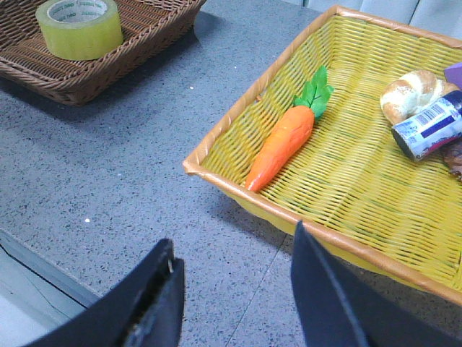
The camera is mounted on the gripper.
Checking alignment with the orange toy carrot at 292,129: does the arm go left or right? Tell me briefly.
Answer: Should be right.
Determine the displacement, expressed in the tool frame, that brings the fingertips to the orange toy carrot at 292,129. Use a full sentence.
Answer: Move 6.6 cm to the right, 3.1 cm down and 28.5 cm forward.
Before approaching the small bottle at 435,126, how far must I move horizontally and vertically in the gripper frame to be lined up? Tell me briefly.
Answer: Move 21.5 cm to the right and 2.5 cm down.
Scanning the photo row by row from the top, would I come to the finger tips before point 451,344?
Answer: Yes.
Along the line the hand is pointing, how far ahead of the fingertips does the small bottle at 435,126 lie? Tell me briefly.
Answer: 27.5 cm.
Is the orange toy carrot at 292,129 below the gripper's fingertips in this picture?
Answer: No.
